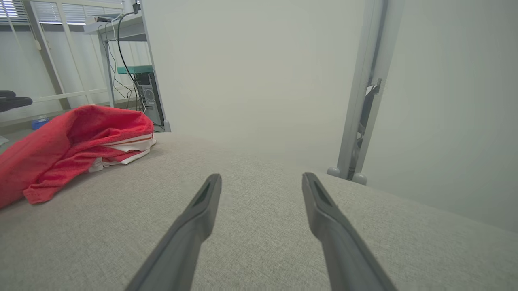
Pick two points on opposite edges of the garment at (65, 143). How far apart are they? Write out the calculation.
Physical span: about 9.2 cm
Endpoints: (54, 118), (80, 174)
Span in pixels = sqrt((80 - 54)^2 + (174 - 118)^2) = 62 px
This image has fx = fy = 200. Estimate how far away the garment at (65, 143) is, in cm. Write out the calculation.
Distance from the camera = focal length * physical span / span in pixels = 200 * 9.2 / 62 = 29.7 cm
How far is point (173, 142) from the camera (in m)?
0.476
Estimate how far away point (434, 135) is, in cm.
43.9
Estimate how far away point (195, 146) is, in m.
0.456
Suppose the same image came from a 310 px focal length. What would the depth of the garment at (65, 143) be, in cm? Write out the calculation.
Distance from the camera = focal length * physical span / span in pixels = 310 * 9.2 / 62 = 46.0 cm
